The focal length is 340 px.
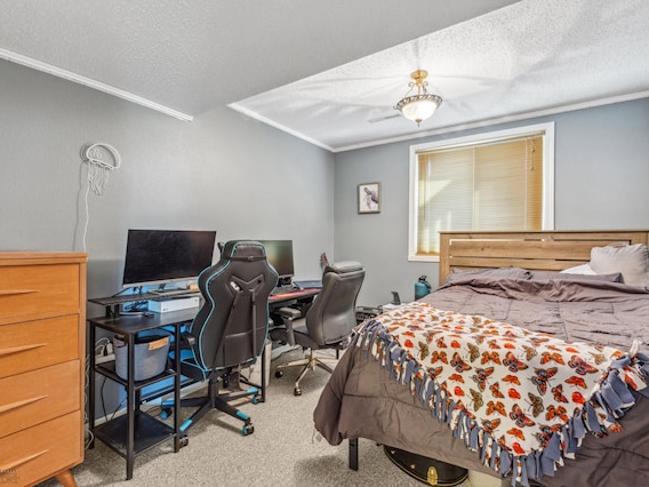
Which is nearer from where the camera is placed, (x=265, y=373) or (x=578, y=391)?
(x=578, y=391)

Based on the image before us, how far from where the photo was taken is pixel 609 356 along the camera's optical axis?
1260mm

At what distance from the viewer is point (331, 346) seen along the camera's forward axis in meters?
2.79

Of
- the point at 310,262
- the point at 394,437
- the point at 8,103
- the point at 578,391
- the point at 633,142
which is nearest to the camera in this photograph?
the point at 578,391

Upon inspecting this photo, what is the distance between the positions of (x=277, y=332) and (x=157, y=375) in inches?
41.8

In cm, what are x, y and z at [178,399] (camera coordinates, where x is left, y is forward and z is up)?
(87, 200, -93)

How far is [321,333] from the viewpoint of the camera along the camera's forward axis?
270cm

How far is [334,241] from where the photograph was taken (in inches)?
195

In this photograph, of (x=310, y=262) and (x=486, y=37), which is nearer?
(x=486, y=37)

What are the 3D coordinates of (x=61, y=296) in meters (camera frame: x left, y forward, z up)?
(1.29, 1.62, -0.26)

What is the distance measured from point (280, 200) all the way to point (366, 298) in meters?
1.80

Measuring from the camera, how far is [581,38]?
226 centimetres

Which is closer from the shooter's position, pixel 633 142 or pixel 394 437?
pixel 394 437

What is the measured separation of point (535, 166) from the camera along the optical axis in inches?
144

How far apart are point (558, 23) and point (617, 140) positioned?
1772mm

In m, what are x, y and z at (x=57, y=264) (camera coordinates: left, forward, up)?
(1.30, 1.61, -0.10)

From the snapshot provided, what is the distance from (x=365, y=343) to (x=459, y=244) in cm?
251

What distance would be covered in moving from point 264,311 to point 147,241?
3.06ft

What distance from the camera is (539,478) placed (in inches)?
50.2

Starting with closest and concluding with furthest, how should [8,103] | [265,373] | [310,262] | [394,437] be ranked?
1. [394,437]
2. [8,103]
3. [265,373]
4. [310,262]

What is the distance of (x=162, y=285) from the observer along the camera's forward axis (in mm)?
2544

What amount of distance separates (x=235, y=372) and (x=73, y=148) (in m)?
1.84

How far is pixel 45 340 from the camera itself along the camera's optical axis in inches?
61.7
